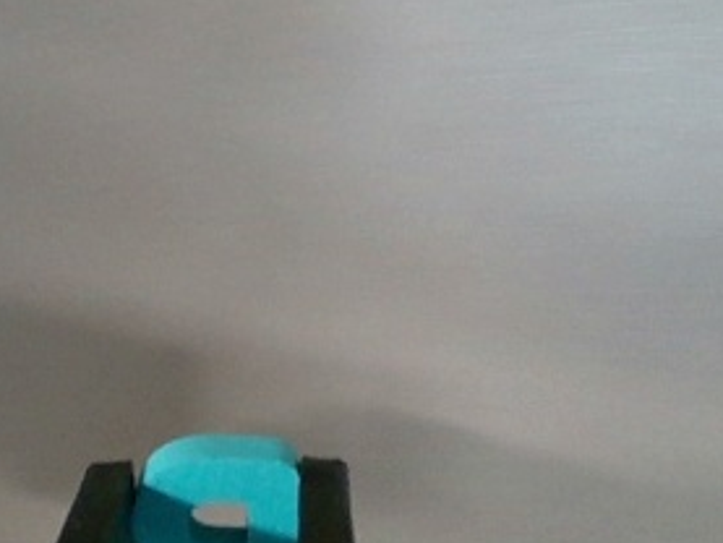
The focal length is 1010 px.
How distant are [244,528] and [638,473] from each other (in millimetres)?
99

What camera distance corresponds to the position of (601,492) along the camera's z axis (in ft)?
0.713

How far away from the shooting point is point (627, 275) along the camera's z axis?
0.207 m

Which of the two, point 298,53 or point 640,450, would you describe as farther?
point 640,450

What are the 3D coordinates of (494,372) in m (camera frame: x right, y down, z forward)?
(0.026, 0.020, 0.209)

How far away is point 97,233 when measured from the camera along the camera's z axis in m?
0.194

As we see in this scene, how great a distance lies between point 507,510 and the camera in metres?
0.216

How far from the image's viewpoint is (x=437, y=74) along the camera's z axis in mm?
193

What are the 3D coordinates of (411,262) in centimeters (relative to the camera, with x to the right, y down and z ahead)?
(0.9, -0.2, 20.2)

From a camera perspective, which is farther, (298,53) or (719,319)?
(719,319)

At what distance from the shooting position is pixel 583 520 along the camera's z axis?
218mm

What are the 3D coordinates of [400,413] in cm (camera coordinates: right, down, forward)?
(0.7, 2.8, 20.9)

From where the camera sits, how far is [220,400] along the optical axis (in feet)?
0.670

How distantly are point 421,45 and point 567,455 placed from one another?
0.088 meters

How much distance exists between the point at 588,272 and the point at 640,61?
4.3 cm

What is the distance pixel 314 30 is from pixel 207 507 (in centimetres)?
8.8

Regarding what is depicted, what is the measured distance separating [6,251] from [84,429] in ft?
0.127

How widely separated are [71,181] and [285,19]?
5.2cm

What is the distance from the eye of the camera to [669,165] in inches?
7.97

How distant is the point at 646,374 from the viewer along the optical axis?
8.35 inches
